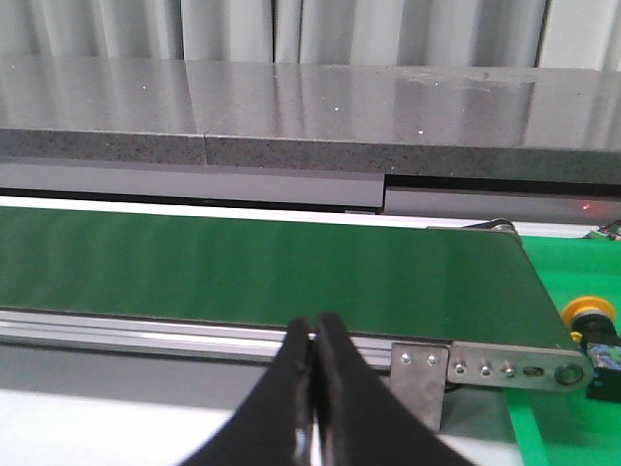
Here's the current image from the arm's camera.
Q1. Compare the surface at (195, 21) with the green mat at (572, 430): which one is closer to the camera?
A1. Looks like the green mat at (572, 430).

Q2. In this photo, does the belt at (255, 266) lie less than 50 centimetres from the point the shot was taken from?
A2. yes

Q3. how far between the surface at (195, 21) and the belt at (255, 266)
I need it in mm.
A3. The distance is about 848 millimetres.

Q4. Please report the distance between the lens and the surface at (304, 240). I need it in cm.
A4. It's roughly 40.7 centimetres from the lens.

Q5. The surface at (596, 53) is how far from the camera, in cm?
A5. Depth: 104.4 centimetres.

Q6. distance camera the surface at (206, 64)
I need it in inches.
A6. Roughly 40.9 inches from the viewpoint.

